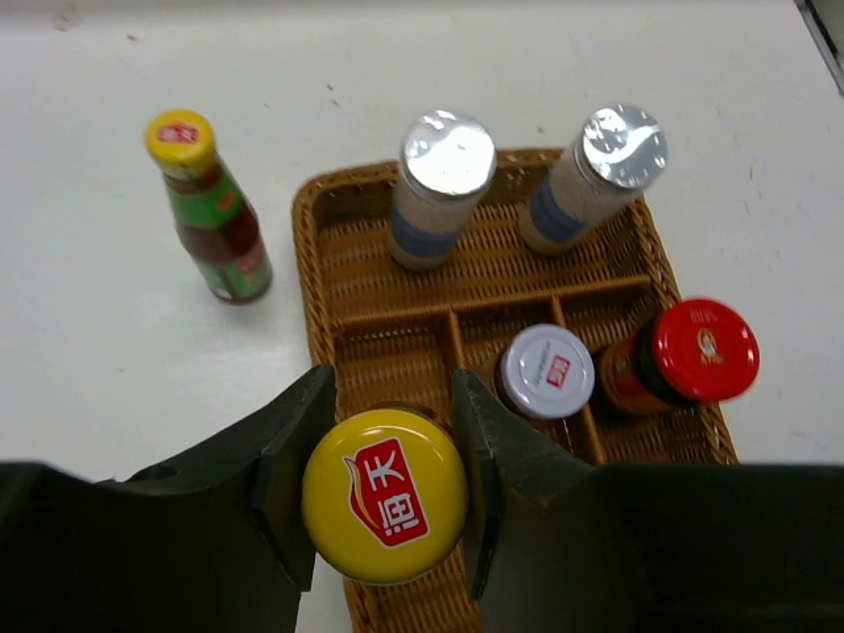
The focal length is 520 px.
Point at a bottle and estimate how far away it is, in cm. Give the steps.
Pixel: (218, 230)
Opposite edges: (175, 222), (240, 190)
Span in pixels = sqrt((240 - 175)^2 + (222 - 190)^2) = 72 px
Real span: about 4.3 cm
Distance = focal length * real span / span in pixels = 520 * 4.3 / 72 = 31.1 cm
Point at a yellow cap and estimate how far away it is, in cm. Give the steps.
Pixel: (385, 493)
Opposite edges: (384, 409), (384, 583)
Span in pixels = 583 - 409 = 174 px
Real span: about 3.2 cm
Distance = focal length * real span / span in pixels = 520 * 3.2 / 174 = 9.6 cm
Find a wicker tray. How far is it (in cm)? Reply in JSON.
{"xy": [393, 329], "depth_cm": 40.5}
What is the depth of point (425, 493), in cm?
9.7
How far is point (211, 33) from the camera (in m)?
0.50
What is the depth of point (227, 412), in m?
0.40
